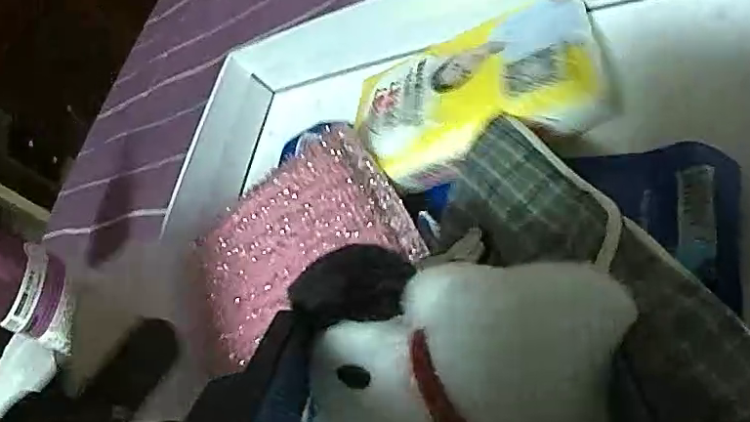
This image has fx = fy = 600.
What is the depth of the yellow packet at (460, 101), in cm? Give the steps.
Actual size ≈ 9.2 cm
Edge pixels: (362, 138), (598, 51)
Size in pixels = √((598 - 362)² + (138 - 51)²) = 252 px
Distance = focal length · actual size / size in pixels = 600 · 9.2 / 252 = 21.9 cm
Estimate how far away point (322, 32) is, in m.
0.286
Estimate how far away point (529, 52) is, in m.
0.211
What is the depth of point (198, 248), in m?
0.217
